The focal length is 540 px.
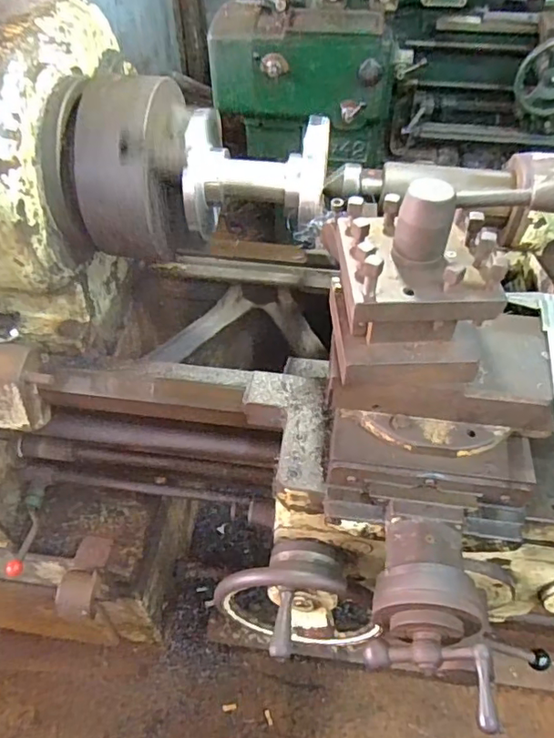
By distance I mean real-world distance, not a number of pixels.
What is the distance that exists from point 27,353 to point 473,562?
659 mm

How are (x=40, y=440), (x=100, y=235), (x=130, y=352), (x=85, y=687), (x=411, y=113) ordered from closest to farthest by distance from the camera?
(x=100, y=235), (x=40, y=440), (x=130, y=352), (x=85, y=687), (x=411, y=113)

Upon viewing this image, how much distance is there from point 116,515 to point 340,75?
1532 mm

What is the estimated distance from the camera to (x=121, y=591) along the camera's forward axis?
1025mm

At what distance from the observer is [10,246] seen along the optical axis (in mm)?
670

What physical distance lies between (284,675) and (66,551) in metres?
0.64

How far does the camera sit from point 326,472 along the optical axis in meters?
0.64

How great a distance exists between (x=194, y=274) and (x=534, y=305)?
58.9 centimetres

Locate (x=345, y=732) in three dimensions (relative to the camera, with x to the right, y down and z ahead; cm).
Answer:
(16.1, 85.0, 121.7)

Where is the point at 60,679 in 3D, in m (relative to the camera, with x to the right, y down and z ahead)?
(-0.532, 0.765, 1.286)

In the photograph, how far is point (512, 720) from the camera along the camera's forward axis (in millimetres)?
1243

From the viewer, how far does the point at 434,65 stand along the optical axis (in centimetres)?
191.7

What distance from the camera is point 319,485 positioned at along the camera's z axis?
627 mm

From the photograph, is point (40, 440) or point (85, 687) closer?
point (40, 440)

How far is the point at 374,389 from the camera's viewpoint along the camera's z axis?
58.3cm

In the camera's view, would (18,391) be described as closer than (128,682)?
Yes

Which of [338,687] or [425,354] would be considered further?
[338,687]

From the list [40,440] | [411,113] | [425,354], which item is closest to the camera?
[425,354]

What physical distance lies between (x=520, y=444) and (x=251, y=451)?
0.41 meters

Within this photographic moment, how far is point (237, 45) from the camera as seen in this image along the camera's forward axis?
5.886ft

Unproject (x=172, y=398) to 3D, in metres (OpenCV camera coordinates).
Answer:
(-0.152, 0.044, 0.789)

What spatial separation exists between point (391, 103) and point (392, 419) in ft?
5.58

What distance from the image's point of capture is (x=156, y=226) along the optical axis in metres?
0.71
